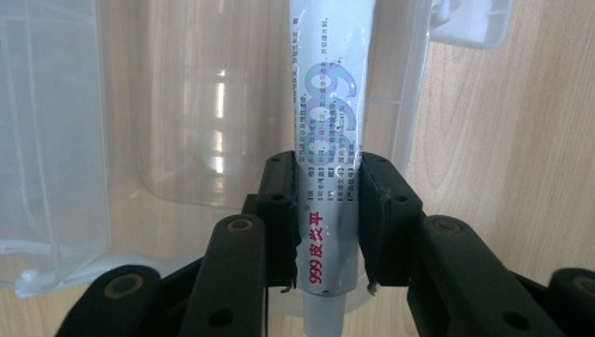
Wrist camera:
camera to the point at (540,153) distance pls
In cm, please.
21.0
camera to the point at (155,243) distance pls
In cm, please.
26.2
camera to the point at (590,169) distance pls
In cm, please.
20.9
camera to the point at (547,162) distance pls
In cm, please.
21.1
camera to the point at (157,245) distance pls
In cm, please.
26.2
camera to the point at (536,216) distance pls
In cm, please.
22.0
